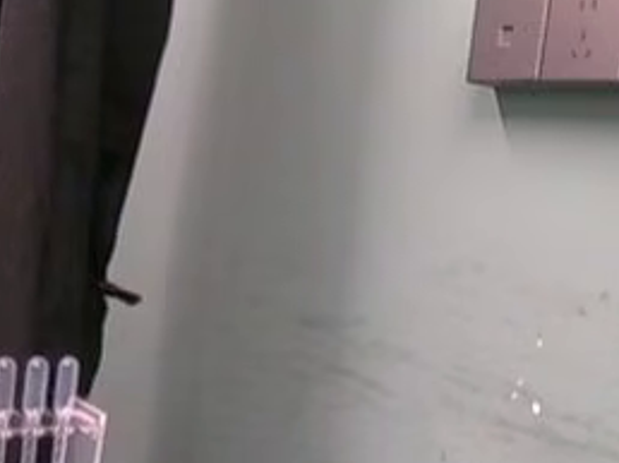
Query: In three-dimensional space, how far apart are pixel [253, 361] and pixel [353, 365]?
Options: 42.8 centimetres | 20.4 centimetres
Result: 20.4 centimetres
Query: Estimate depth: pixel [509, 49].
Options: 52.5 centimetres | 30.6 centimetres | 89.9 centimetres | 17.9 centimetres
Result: 89.9 centimetres
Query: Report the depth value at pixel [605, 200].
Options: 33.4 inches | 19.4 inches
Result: 33.4 inches
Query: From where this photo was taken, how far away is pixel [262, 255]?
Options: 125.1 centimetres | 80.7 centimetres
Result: 125.1 centimetres
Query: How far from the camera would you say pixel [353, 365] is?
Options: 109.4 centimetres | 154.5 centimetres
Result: 109.4 centimetres
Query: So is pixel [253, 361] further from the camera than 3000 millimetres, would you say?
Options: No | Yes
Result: No
